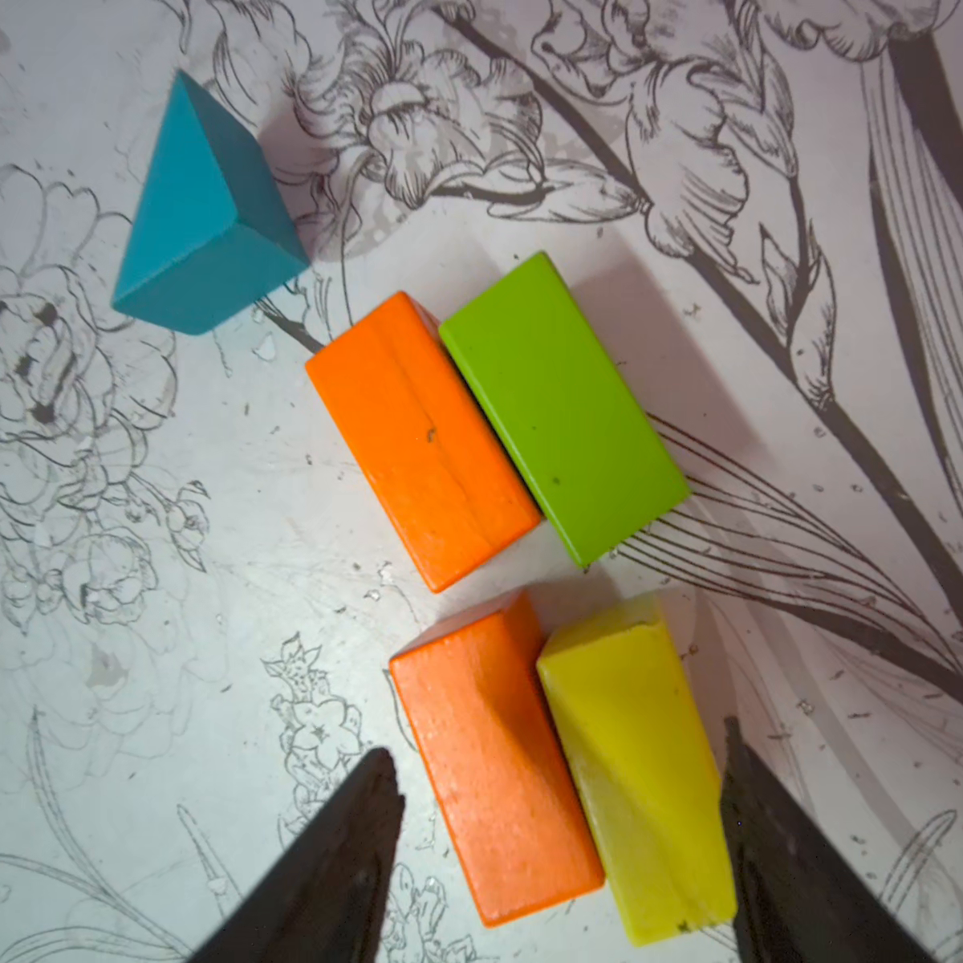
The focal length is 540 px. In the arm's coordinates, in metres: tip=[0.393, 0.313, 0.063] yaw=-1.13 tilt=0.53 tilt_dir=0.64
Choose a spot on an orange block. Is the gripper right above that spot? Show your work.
Orange block: at (460, 506)
Where the gripper would land: (572, 720)
Gap right in the picture ≈ -0.025 m
Gap up in the picture ≈ 0.045 m
Picture right, in the arm's axes = (cos(yaw), sin(yaw)) = (cos(-1.13), sin(-1.13)) = (0.427, -0.904)
Picture up, in the arm's axes = (-sin(yaw), cos(yaw)) = (0.904, 0.427)
Move = gap right · picture right + gap up · picture up = -0.025 · (0.427, -0.904) + 0.045 · (0.904, 0.427) = (0.030, 0.042) m
Goal = tip + move = (0.393, 0.313) + (0.030, 0.042) = (0.423, 0.355) m
Distance to move = √(0.030² + 0.042²) = 0.052 m
Lined up (within 0.02 m)? 0.052 ≥ 0.02, so no
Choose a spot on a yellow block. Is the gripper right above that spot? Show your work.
Yellow block: at (609, 667)
Where the gripper would land: (572, 720)
Gap right in the picture ≈ 0.009 m
Gap up in the picture ≈ 0.011 m
Picture right, in the arm's axes = (cos(yaw), sin(yaw)) = (cos(-1.13), sin(-1.13)) = (0.427, -0.904)
Picture up, in the arm's axes = (-sin(yaw), cos(yaw)) = (0.904, 0.427)
Move = gap right · picture right + gap up · picture up = 0.009 · (0.427, -0.904) + 0.011 · (0.904, 0.427) = (0.014, -0.003) m
Goal = tip + move = (0.393, 0.313) + (0.014, -0.003) = (0.407, 0.310) m
Distance to move = √(0.014² + (-0.003)²) = 0.014 m
Lined up (within 0.02 m)? 0.014 < 0.02, so yes
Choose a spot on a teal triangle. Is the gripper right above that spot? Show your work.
Teal triangle: at (213, 245)
Where the gripper would land: (572, 720)
Gap right in the picture ≈ -0.089 m
Gap up in the picture ≈ 0.105 m
Picture right, in the arm's axes = (cos(yaw), sin(yaw)) = (cos(-1.13), sin(-1.13)) = (0.427, -0.904)
Picture up, in the arm's axes = (-sin(yaw), cos(yaw)) = (0.904, 0.427)
Move = gap right · picture right + gap up · picture up = -0.089 · (0.427, -0.904) + 0.105 · (0.904, 0.427) = (0.057, 0.125) m
Goal = tip + move = (0.393, 0.313) + (0.057, 0.125) = (0.450, 0.438) m
Distance to move = √(0.057² + 0.125²) = 0.137 m
Lined up (within 0.02 m)? 0.137 ≥ 0.02, so no
